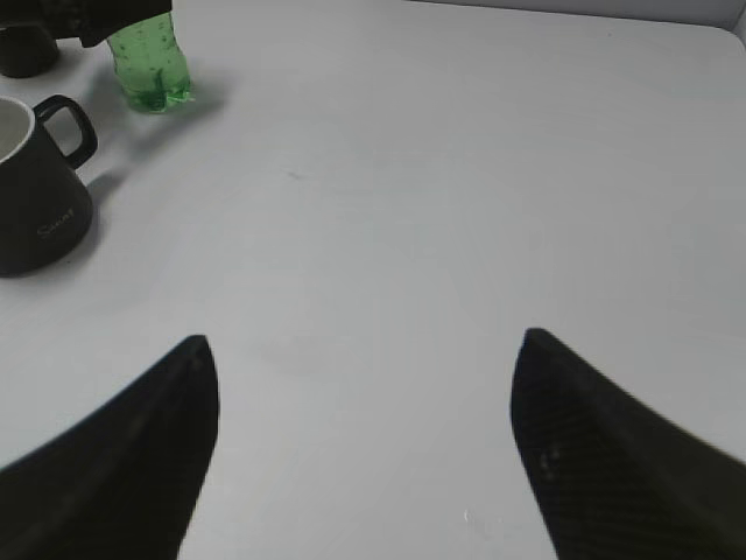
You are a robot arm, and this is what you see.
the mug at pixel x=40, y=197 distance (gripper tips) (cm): 33
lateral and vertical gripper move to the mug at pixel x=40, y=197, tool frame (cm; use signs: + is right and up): [-21, -4]
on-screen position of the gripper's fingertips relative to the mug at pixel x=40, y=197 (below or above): below
